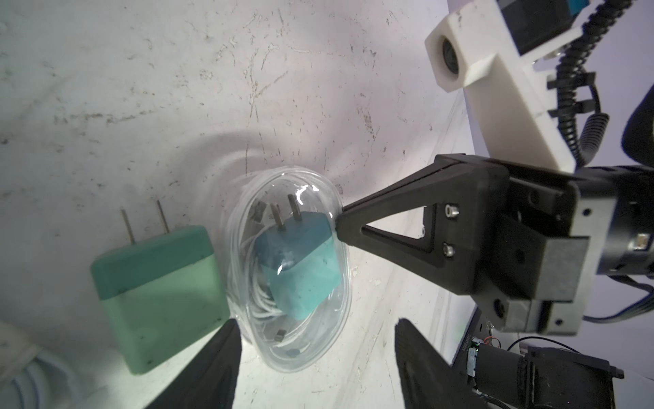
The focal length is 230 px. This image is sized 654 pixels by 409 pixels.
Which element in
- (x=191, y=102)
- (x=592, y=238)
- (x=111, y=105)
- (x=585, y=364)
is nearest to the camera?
(x=592, y=238)

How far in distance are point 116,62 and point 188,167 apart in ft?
0.176

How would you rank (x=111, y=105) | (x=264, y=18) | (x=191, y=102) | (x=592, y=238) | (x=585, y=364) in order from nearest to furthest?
(x=592, y=238) → (x=111, y=105) → (x=191, y=102) → (x=264, y=18) → (x=585, y=364)

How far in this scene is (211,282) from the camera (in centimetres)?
10.5

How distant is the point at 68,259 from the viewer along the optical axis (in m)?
0.095

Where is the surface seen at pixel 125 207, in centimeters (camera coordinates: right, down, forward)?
(-9.2, 0.2, 10.8)

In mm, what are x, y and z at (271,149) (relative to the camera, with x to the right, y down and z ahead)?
(-35, -34, 162)

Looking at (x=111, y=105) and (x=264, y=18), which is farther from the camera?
(x=264, y=18)

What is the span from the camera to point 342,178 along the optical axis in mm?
208

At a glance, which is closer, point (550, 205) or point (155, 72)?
point (550, 205)

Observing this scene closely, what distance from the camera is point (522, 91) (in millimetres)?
100

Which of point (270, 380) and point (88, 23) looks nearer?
point (88, 23)

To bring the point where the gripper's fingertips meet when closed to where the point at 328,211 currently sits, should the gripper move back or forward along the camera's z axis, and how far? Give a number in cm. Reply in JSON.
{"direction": "forward", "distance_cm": 5.2}

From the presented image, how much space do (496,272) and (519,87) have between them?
0.081 meters

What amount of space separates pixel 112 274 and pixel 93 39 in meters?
0.100

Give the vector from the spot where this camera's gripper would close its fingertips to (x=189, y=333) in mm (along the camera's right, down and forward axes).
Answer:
(-57, 2, 3)

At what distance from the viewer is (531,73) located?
10.1 cm

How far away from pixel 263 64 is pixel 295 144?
5.6cm

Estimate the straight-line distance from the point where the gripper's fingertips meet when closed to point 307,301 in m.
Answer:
0.031

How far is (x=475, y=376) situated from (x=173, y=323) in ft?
1.324

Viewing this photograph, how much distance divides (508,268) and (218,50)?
0.643 ft

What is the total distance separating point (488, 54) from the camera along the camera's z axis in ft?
0.334

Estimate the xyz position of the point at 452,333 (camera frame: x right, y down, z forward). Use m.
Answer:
(0.193, 0.181, 0.337)

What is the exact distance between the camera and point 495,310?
0.108 m

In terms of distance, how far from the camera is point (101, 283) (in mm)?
83

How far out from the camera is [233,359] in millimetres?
87

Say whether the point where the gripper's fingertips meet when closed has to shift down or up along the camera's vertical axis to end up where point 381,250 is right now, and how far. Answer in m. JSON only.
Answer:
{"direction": "up", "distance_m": 0.022}
